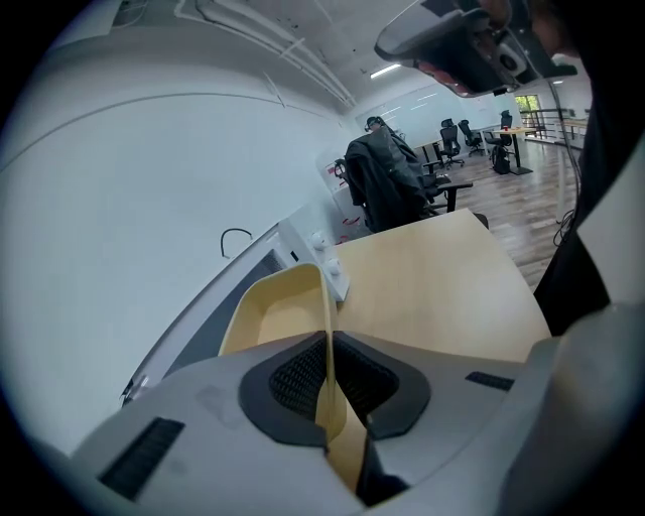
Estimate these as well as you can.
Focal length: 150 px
**What distance is the spot at x=446, y=254 from the camera at in meters? Answer in a sentence.**
I'd say 0.31 m.

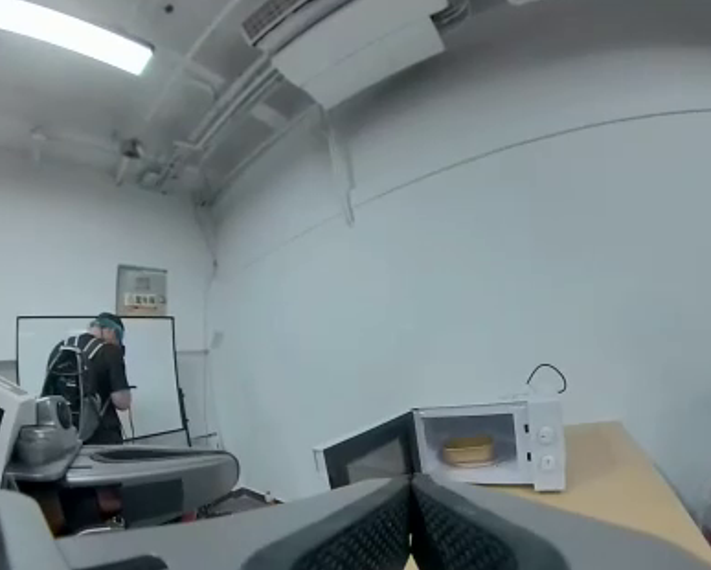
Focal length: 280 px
**What distance is the spot at x=381, y=309 from the camera at in meters? Answer in a sentence.**
I'd say 1.48 m.

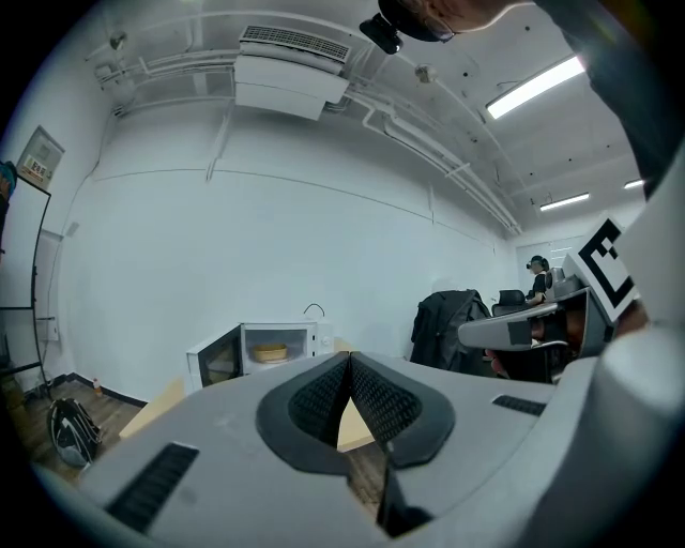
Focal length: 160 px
**What distance is the spot at x=448, y=191 from the camera at in meters? Answer in a sentence.**
I'd say 2.23 m.

